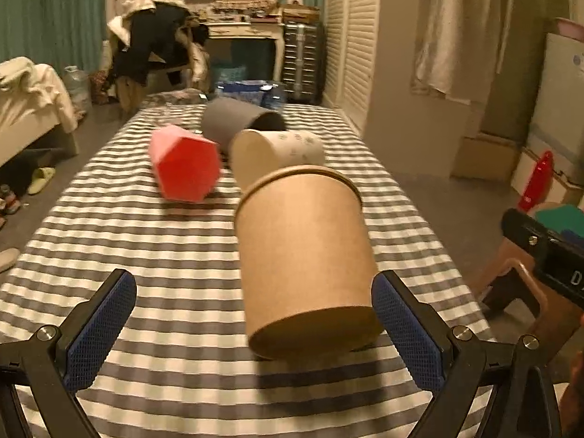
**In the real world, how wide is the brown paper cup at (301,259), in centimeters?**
Around 6.9 cm.

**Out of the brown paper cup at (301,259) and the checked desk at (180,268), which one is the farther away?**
The checked desk.

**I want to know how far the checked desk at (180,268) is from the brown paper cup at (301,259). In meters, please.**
Around 0.117 m.

